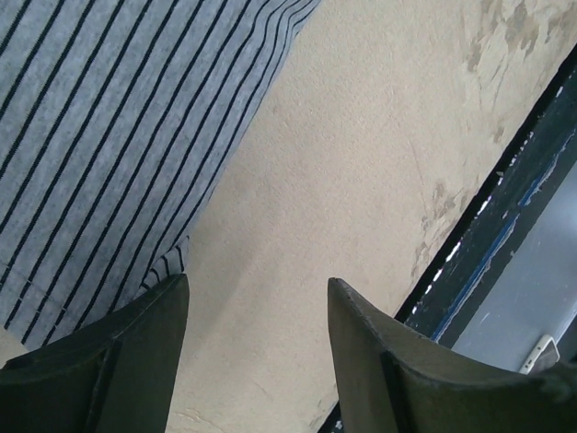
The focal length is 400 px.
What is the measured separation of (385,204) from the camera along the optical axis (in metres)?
0.245

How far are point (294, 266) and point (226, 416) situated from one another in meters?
0.099

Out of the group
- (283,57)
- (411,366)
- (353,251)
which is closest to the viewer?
(411,366)

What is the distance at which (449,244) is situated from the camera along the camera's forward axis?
32.8 centimetres

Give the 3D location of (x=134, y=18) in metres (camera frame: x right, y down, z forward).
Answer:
(-0.046, -0.059, 0.116)

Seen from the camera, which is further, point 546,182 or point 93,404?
point 546,182

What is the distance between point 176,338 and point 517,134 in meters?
0.317

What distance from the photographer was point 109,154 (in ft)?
0.408

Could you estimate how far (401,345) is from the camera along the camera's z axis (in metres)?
0.083

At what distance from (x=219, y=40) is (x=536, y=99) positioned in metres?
0.292

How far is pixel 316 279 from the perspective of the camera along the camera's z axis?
23.1cm

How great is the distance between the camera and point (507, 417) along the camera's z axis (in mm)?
41

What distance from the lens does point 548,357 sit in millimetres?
667

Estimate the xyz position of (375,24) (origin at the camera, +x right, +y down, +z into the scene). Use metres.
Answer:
(0.040, -0.089, 0.185)

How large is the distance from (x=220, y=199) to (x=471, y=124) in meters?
0.193

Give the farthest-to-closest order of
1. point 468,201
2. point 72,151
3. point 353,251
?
point 468,201 > point 353,251 > point 72,151

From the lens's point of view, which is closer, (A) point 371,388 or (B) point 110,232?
(A) point 371,388

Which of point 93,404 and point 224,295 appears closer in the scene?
point 93,404

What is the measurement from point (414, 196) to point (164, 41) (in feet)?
0.624

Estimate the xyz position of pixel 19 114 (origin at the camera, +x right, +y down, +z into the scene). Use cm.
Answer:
(-7.5, -2.8, 10.7)

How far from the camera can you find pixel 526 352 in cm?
60.0

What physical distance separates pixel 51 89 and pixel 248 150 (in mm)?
77

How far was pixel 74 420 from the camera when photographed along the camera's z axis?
64 mm
